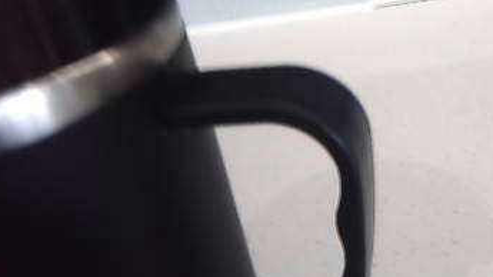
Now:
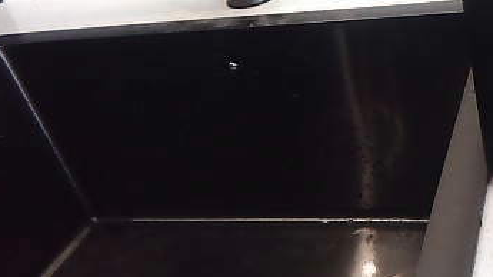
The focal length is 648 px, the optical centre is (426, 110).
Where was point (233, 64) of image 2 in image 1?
out of view
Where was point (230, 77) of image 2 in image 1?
out of view
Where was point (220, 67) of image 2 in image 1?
out of view
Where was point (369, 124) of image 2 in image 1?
out of view
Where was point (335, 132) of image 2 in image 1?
out of view
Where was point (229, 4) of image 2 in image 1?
out of view
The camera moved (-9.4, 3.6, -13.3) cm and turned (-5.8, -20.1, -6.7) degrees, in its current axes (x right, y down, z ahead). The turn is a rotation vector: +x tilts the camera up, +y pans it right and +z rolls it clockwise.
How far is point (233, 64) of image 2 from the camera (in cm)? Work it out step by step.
Same point in image 1: out of view, so can't triangulate
Depth ≈ 52.5 cm
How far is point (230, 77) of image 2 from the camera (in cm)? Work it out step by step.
Same point in image 1: out of view, so can't triangulate
Depth ≈ 53.0 cm
